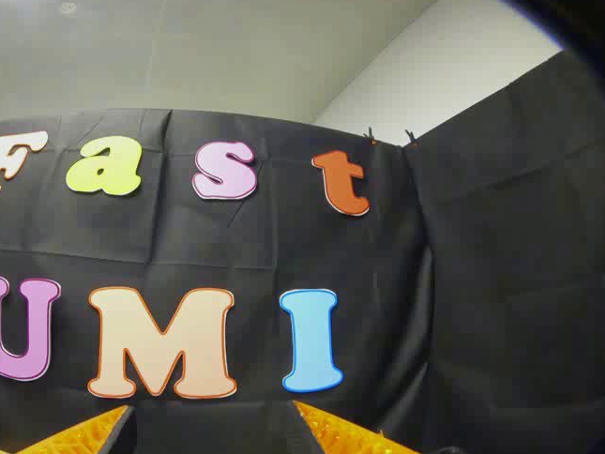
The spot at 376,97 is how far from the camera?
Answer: 234.0cm or so.
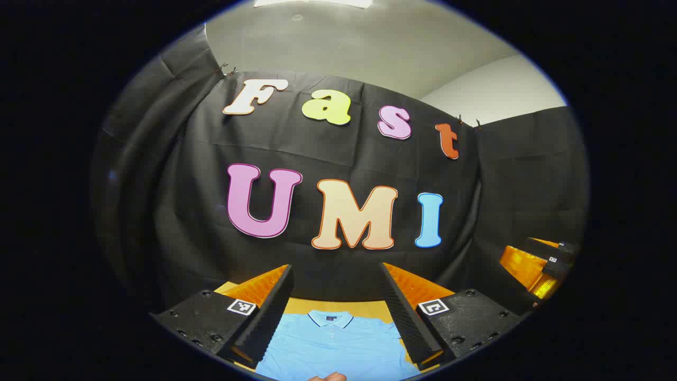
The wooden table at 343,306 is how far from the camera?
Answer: 56.6cm or so.
